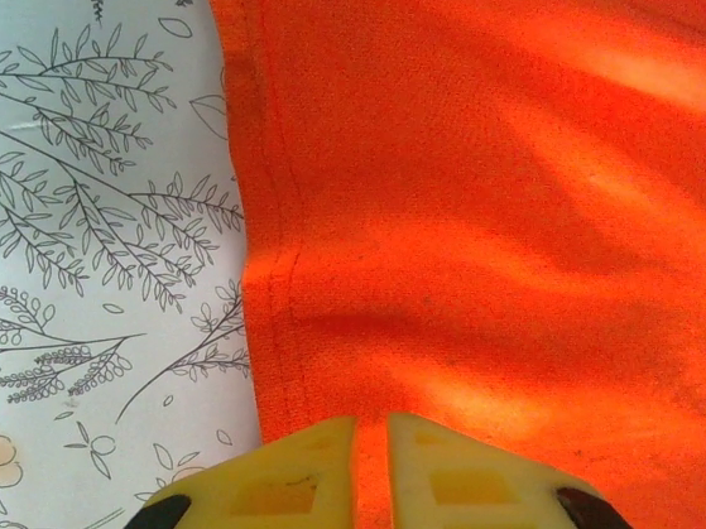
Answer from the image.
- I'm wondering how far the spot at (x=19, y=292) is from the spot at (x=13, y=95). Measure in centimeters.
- 5.5 cm.
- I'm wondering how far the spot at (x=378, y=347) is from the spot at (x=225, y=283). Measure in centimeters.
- 5.4 cm.
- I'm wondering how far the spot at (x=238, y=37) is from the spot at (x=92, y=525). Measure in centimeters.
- 15.9 cm.
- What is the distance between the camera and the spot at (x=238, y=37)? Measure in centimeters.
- 14.2 cm.
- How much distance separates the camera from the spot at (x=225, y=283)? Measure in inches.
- 6.1 in.
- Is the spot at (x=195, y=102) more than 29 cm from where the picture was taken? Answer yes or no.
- No.
